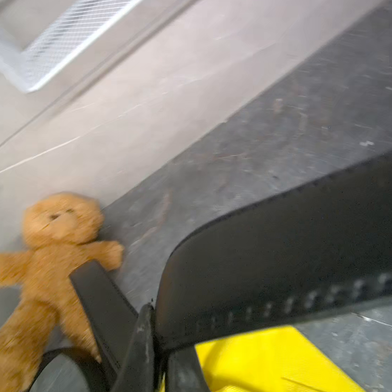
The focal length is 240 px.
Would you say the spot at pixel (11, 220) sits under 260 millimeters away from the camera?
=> no
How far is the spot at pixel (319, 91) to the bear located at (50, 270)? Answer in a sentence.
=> I'd say 553 millimeters.
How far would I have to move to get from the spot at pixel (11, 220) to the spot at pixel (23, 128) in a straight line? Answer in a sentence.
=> It comes to 198 millimeters.
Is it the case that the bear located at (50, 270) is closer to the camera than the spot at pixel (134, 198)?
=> yes
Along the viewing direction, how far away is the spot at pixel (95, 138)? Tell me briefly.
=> Estimated at 416 millimeters.
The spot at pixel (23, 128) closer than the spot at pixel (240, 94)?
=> yes
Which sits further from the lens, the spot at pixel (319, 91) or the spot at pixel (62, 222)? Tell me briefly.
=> Farther: the spot at pixel (319, 91)
